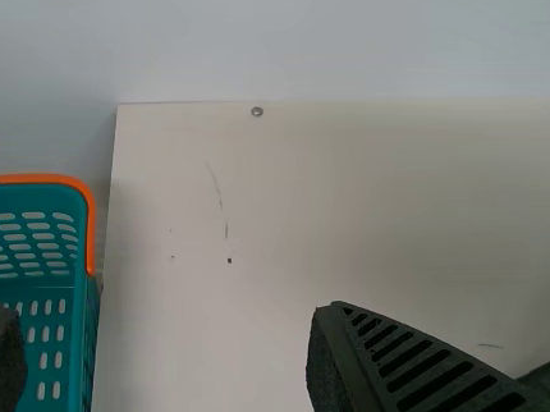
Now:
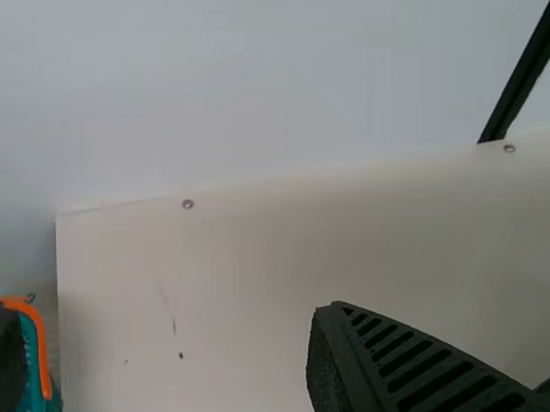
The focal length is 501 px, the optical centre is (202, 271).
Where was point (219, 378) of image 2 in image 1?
[265, 287]
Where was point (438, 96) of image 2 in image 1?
out of view
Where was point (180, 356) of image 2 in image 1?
[228, 261]
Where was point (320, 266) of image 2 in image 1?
[387, 195]
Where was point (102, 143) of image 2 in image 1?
[181, 27]
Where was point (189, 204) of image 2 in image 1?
[259, 111]
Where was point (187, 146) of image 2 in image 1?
[269, 45]
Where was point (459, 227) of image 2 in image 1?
[545, 179]
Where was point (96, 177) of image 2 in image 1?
[168, 65]
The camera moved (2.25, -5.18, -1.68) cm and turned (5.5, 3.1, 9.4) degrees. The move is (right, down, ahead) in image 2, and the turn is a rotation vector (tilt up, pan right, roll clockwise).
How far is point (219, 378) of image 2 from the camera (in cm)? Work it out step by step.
In image 1: (265, 287)
Lens distortion: small
Without the rotation = (265, 287) rotated by (-5.5, -3.1, -9.4) degrees = (244, 327)
Parallax in y = 327 − 378 = -51 px
Pixels from centre = 327 − 271 = 56 px
Depth = (focal length × move down − pixels from centre × move ahead) ÷ parallax = (501 × (-5.18) − 56 × (-1.68)) ÷ (-51) = (-2595.18 − (-94.08)) ÷ (-51) = -2501.1 ÷ (-51) = 49.0 cm
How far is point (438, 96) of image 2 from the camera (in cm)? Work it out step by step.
In image 1: out of view, so can't triangulate
Estimated depth ≈ 58.0 cm
